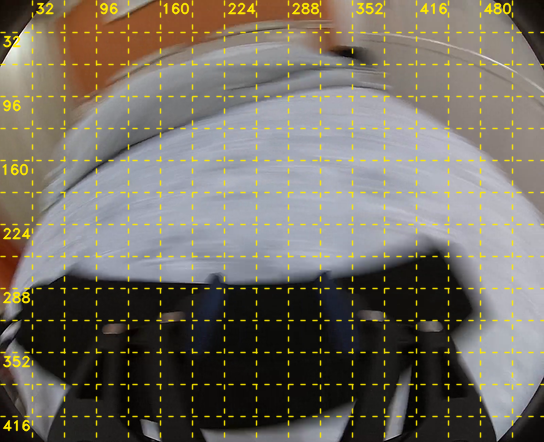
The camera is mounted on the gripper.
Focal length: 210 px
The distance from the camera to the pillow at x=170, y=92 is 23.3 inches.
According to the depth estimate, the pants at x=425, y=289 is 7.2 inches from the camera.
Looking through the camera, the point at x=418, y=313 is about 6.6 inches away.
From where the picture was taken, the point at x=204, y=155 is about 18.9 inches away.
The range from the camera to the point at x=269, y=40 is 42.2 inches.
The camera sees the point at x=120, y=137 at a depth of 24.5 inches.
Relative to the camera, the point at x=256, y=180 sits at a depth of 14.4 inches.
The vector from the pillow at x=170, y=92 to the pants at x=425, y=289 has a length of 34.3 inches.
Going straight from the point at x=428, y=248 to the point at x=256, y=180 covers 11.7 inches.
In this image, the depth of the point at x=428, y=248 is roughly 8.5 inches.
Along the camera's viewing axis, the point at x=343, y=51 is 49.4 inches out.
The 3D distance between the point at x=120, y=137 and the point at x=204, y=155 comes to 19.0 inches.
